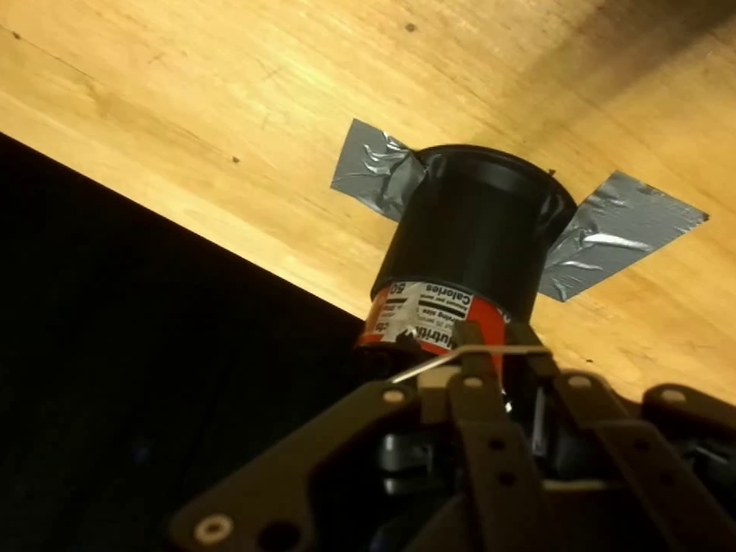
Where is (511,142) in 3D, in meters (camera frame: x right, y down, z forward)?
(0.065, -0.060, 0.253)

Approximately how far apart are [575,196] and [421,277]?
0.087 m

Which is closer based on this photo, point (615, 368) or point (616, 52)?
point (616, 52)

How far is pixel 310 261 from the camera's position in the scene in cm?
45.0

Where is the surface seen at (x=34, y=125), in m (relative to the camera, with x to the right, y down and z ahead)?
(-0.230, -0.104, 0.401)

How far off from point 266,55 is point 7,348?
49.8 cm

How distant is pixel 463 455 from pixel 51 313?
63.6cm

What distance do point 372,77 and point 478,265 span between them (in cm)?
9.6

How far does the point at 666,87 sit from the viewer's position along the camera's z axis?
200mm

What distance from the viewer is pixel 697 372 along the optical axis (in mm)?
387

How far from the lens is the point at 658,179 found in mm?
242

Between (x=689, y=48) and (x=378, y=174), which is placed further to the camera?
(x=378, y=174)

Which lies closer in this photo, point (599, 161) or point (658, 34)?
point (658, 34)

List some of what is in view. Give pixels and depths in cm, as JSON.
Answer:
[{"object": "label", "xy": [428, 307], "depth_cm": 24.8}]

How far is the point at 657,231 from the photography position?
271 millimetres

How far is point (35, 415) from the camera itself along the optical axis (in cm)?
59.0

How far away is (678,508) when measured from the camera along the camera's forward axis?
0.255 feet

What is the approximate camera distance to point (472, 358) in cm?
13.9
